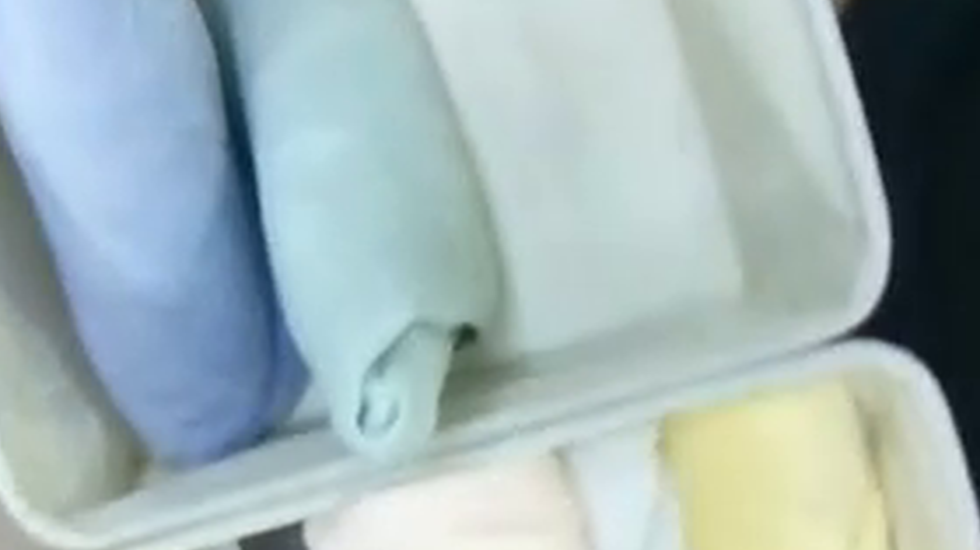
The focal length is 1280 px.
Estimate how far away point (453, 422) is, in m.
0.38
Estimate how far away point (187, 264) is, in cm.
40.9
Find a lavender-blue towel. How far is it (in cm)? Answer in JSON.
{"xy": [92, 33], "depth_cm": 34.0}
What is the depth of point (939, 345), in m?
0.55
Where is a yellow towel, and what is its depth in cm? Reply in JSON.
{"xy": [778, 485], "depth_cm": 43.4}
